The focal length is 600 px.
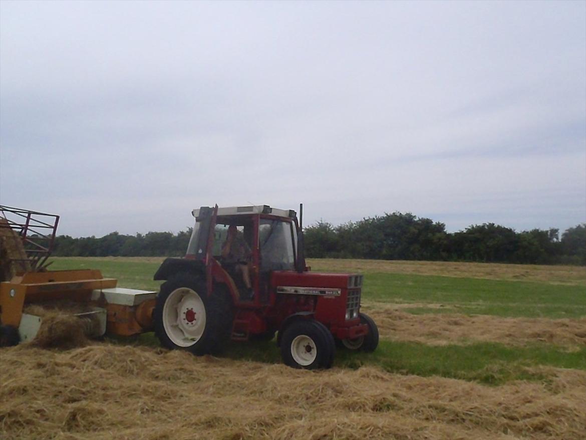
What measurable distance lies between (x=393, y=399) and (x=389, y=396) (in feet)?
0.22

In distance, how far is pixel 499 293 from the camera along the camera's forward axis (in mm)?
19766

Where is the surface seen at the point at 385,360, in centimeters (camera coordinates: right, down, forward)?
(122, 184, 782)

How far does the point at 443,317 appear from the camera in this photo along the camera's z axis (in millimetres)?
11945

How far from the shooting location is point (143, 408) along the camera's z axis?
539 centimetres

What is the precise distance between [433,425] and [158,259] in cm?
3391

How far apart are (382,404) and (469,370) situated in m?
2.28

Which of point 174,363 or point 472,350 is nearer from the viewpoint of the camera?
point 174,363

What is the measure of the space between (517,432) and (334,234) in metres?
41.2

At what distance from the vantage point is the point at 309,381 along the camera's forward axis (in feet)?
19.9

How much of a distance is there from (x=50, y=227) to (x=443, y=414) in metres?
6.53

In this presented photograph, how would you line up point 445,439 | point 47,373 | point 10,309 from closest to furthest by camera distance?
point 445,439
point 47,373
point 10,309

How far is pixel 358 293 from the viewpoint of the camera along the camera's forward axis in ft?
26.6

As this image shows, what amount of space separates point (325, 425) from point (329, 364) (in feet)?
7.83

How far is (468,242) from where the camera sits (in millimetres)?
45062

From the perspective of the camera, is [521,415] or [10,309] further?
[10,309]

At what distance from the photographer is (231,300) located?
795 centimetres

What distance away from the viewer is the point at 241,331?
26.3 ft

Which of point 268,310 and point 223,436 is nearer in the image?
point 223,436

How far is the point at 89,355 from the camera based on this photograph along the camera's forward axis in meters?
6.77

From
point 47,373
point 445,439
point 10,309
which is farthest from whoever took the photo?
point 10,309

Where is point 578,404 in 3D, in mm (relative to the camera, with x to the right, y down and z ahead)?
(2661, 1722, 5562)

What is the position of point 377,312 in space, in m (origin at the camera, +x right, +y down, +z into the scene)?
(1.74, 1.90, 12.29)
